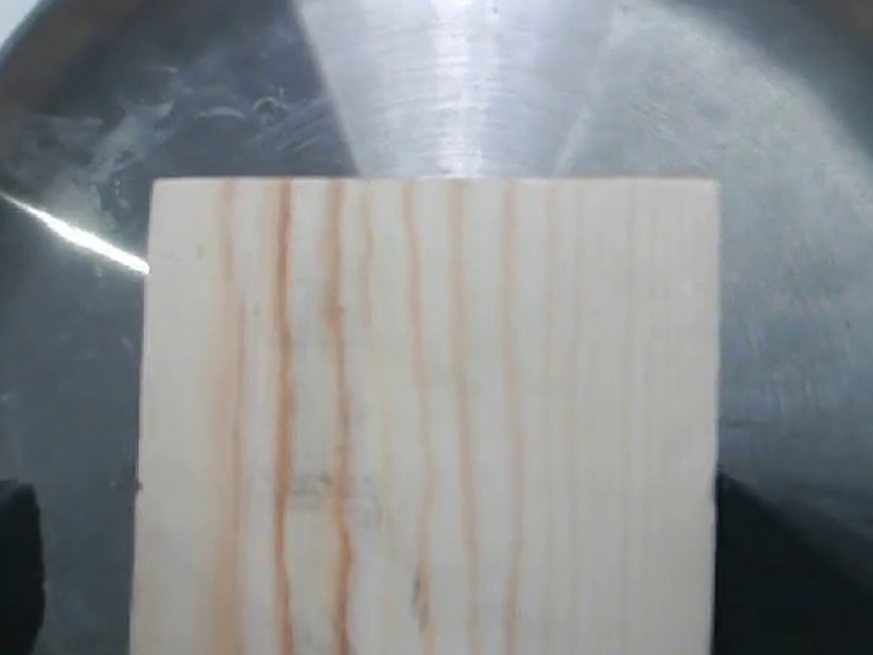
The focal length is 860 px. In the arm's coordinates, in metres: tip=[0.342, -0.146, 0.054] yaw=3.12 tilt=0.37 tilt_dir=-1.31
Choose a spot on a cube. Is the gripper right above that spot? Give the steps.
Cube: pixel (434, 455)
Spot straight below the gripper: (372, 574)
Offset right in the picture ≈ 0.009 m
Offset up in the picture ≈ 0.016 m
Picture right, in the arm's axes = (cos(yaw), sin(yaw)) = (cos(3.12), sin(3.12)) = (-1.000, 0.022)
Picture up, in the arm's axes = (-sin(yaw), cos(yaw)) = (-0.022, -1.000)
Move = offset right × picture right + offset up × picture up = 0.009 × (-1.000, 0.022) + 0.016 × (-0.022, -1.000) = (-0.009, -0.016) m
New position = tip + move = (0.342, -0.146) + (-0.009, -0.016) = (0.333, -0.162) m
Distance to move = √((-0.009)² + (-0.016)²) = 0.018 m
Lined up (within 0.02 m)? 0.018 < 0.02, so yes
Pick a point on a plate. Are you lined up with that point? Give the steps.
Plate: pixel (505, 67)
Spot straight below the gripper: (372, 574)
Offset right in the picture ≈ 0.023 m
Offset up in the picture ≈ 0.093 m
Picture right, in the arm's axes = (cos(yaw), sin(yaw)) = (cos(3.12), sin(3.12)) = (-1.000, 0.022)
Picture up, in the arm's axes = (-sin(yaw), cos(yaw)) = (-0.022, -1.000)
Move = offset right × picture right + offset up × picture up = 0.023 × (-1.000, 0.022) + 0.093 × (-0.022, -1.000) = (-0.025, -0.092) m
New position = tip + move = (0.342, -0.146) + (-0.025, -0.092) = (0.317, -0.238) m
Distance to move = √((-0.025)² + (-0.092)²) = 0.095 m
Lined up (within 0.02 m)? 0.095 ≥ 0.02, so no
